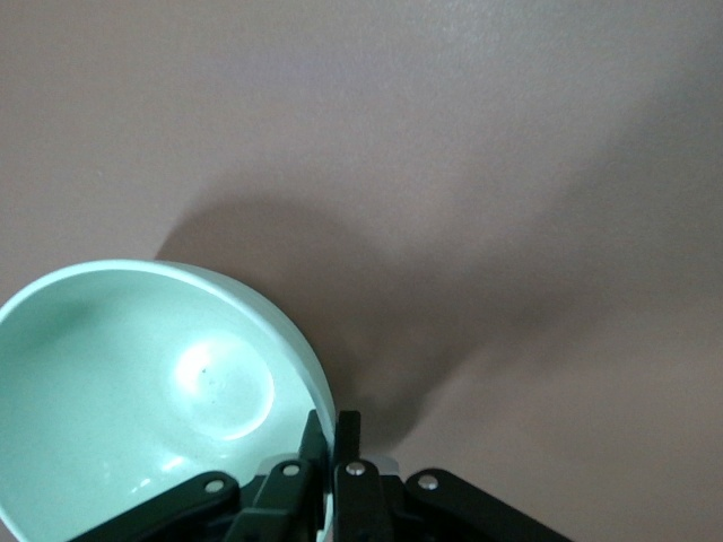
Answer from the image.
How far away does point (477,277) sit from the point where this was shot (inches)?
The camera is 6.6 in from point (477,277).
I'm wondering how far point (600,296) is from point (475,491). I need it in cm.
I'd say 9.5 cm.
